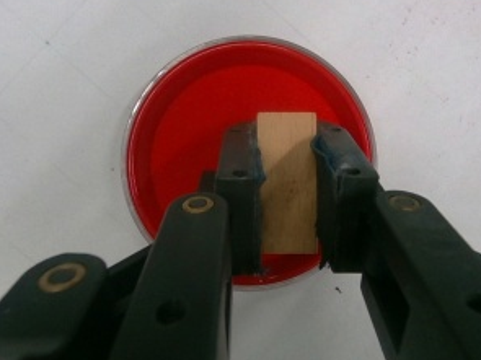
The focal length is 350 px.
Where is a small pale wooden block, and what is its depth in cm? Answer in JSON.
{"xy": [286, 129], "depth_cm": 9.5}
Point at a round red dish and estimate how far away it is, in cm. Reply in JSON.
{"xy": [242, 77], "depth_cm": 11.0}
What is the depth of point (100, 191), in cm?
12.1
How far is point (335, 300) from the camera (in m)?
0.124
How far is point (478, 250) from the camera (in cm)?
12.6
